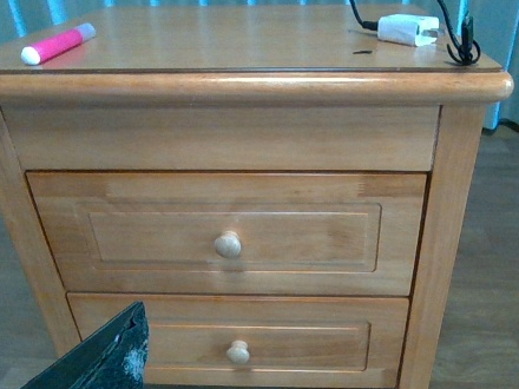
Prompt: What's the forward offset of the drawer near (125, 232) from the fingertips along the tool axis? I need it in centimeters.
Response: Roughly 31.5 centimeters ahead of the tips.

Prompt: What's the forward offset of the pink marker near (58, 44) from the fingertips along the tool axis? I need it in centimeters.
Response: Roughly 36.9 centimeters ahead of the tips.

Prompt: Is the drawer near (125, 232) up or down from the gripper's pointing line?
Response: Go down.

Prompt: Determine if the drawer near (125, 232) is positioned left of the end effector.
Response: yes

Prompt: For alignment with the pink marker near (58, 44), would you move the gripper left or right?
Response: The pink marker near (58, 44)? left.

